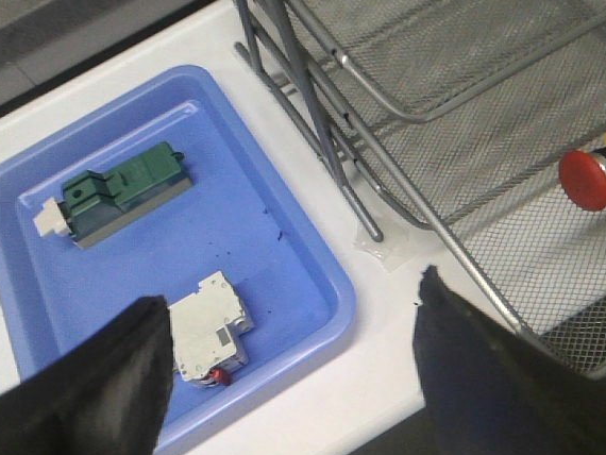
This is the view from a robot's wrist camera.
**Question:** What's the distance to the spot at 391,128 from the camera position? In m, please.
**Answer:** approximately 0.472 metres

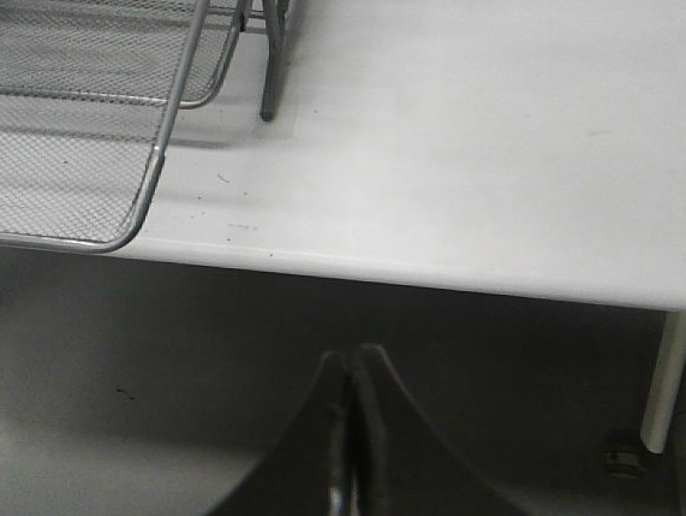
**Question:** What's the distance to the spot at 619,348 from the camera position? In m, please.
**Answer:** approximately 1.095 metres

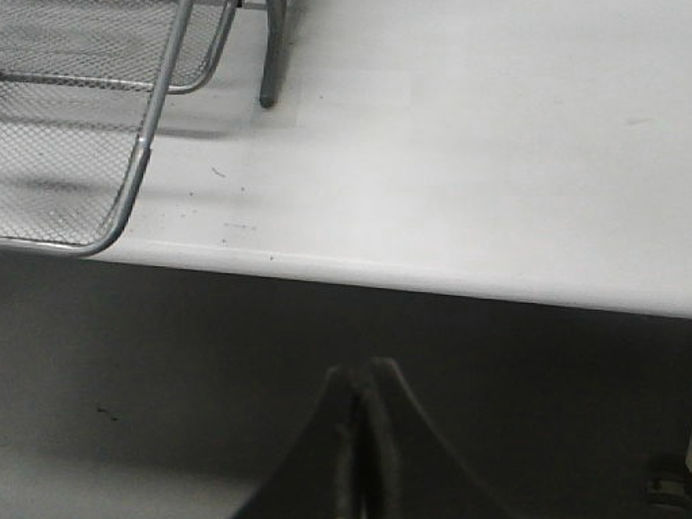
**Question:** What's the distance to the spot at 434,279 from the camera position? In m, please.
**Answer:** approximately 0.394 metres

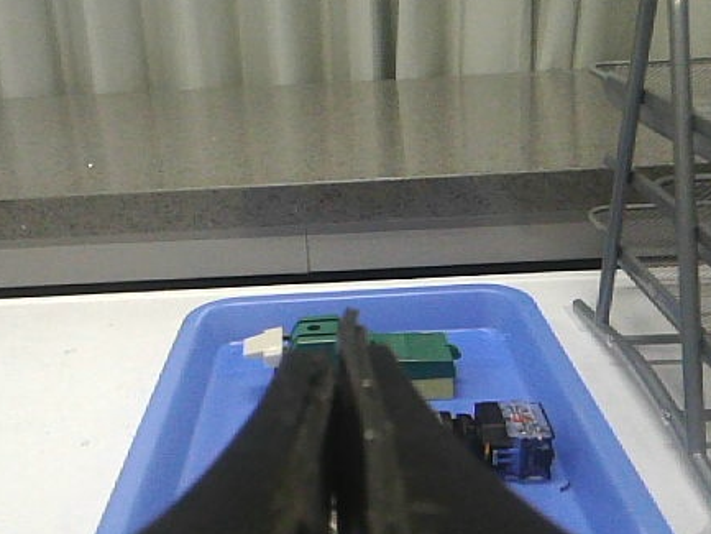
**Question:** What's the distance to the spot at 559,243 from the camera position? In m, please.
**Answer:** approximately 0.737 metres

